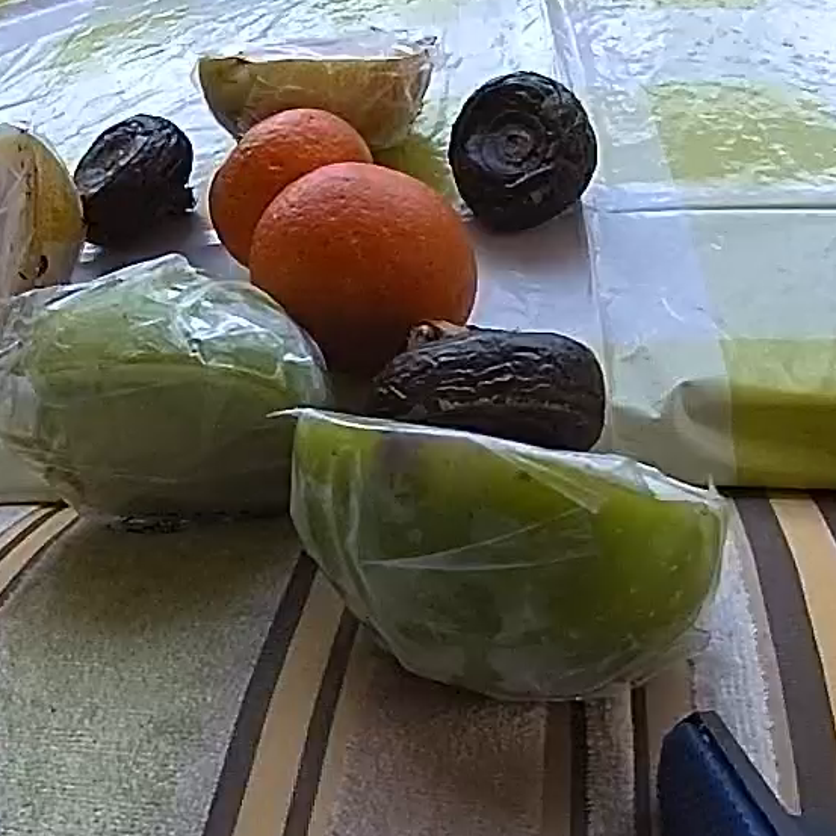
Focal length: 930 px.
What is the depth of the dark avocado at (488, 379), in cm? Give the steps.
Physical span ≈ 3.8 cm
Edge pixels: (391, 361), (607, 401)
Span in pixels = sqrt((607 - 391)^2 + (401 - 361)^2) = 220 px
Distance = focal length * physical span / span in pixels = 930 * 3.8 / 220 = 16.1 cm
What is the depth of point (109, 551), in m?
0.172
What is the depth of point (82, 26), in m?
0.372
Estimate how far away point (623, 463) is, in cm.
10.5
